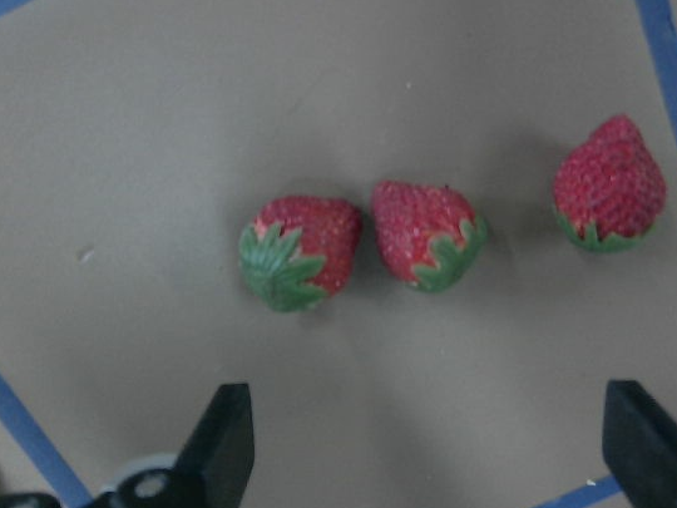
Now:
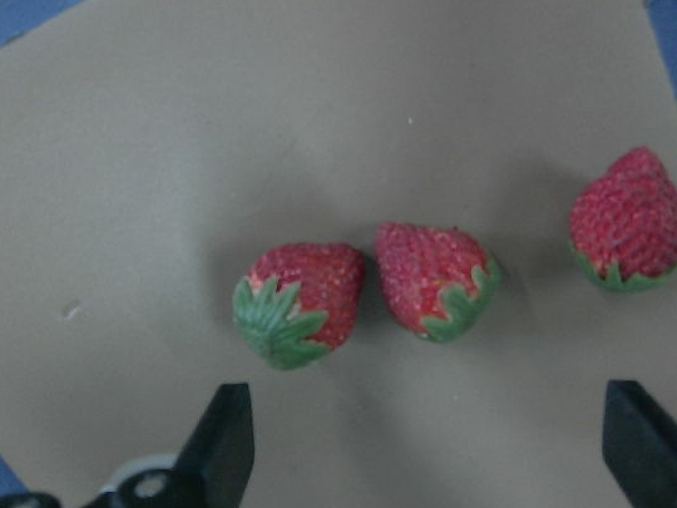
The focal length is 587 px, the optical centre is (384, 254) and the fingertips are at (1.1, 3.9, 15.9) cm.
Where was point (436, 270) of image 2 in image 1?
[427, 221]
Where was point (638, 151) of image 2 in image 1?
[617, 118]
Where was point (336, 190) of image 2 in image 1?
[338, 148]
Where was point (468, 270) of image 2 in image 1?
[456, 222]
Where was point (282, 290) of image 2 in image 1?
[285, 235]
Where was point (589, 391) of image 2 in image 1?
[569, 350]
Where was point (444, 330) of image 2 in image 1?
[433, 278]
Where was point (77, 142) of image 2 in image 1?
[97, 93]
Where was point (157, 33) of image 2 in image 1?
out of view
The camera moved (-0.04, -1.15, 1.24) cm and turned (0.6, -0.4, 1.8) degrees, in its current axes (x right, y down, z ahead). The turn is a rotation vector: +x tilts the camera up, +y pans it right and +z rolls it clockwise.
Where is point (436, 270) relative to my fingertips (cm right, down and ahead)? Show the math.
In image 1: (427, 221)
Lens distortion: small
With the camera's turn undone = (427, 221) rotated by (-0.6, 0.4, -1.8) degrees = (430, 226)
Shift in y = 226 − 270 = -44 px
Pixels from centre = 226 − 254 = -28 px
Depth = (focal length × move down − pixels from centre × move ahead) ÷ shift = (587 × (-1.15) − (-28) × 1.24) ÷ (-44) = (-675.05 − (-34.72)) ÷ (-44) = -640.33 ÷ (-44) = 14.6 cm
Right of the camera = (x − centre x) × depth ÷ focal length = (436 − 384) × 14.6 ÷ 587 = 1.3 cm
Down from the camera = (y − centre y) × depth ÷ focal length = (270 − 254) × 14.6 ÷ 587 = 0.4 cm
Offset = (right, down, depth) − fingertips = (1.3, 0.4, 14.6) − (1.1, 3.9, 15.9) = (0.2, -3.5, -1.3) cm
Is that point where the fingertips would close? no
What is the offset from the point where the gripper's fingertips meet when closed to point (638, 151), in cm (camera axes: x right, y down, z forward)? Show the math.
In image 1: (617, 118)
Lens distortion: small
With the camera's turn undone = (617, 118) rotated by (-0.6, 0.4, -1.8) degrees = (617, 117)
Shift in y = 117 − 151 = -34 px
Pixels from centre = 117 − 254 = -137 px
Depth = (focal length × move down − pixels from centre × move ahead) ÷ shift = (587 × (-1.15) − (-137) × 1.24) ÷ (-34) = (-675.05 − (-169.88)) ÷ (-34) = -505.17 ÷ (-34) = 14.9 cm
Right of the camera = (x − centre x) × depth ÷ focal length = (638 − 384) × 14.9 ÷ 587 = 6.4 cm
Down from the camera = (y − centre y) × depth ÷ focal length = (151 − 254) × 14.9 ÷ 587 = -2.6 cm
Offset = (right, down, depth) − fingertips = (6.4, -2.6, 14.9) − (1.1, 3.9, 15.9) = (5.3, -6.5, -1.0) cm
Is that point where the fingertips would close? no
